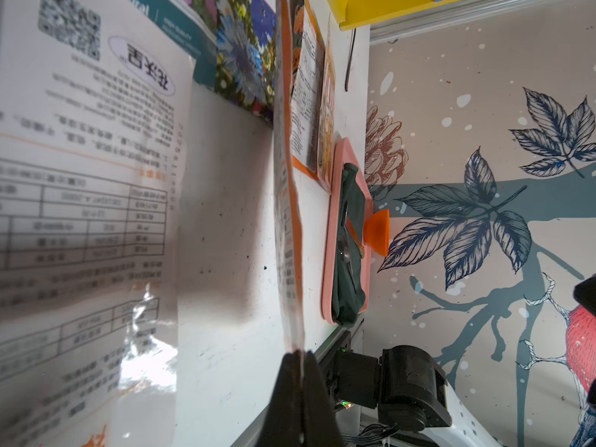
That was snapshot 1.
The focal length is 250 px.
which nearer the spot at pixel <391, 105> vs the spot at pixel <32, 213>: spot at pixel <32, 213>
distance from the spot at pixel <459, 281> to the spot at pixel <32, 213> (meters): 0.735
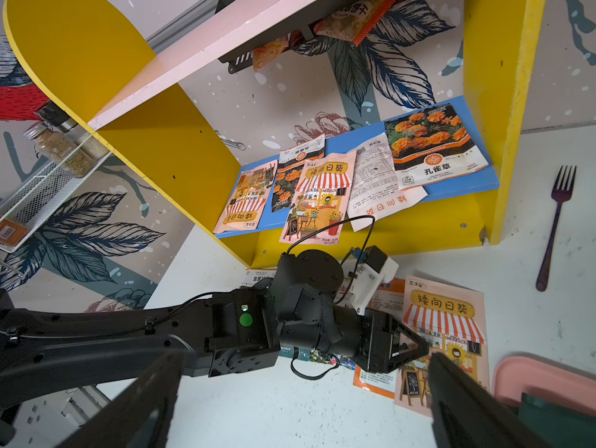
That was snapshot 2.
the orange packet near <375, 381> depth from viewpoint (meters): 0.379
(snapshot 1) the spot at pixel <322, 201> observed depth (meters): 0.341
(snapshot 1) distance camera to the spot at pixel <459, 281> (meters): 0.623
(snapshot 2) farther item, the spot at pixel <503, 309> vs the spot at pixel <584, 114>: spot at pixel <584, 114>
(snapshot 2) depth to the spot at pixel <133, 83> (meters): 0.364
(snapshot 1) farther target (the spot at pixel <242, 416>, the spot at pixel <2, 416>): spot at pixel <242, 416>
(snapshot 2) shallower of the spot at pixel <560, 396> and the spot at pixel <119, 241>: spot at pixel <560, 396>
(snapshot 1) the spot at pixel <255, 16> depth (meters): 0.177
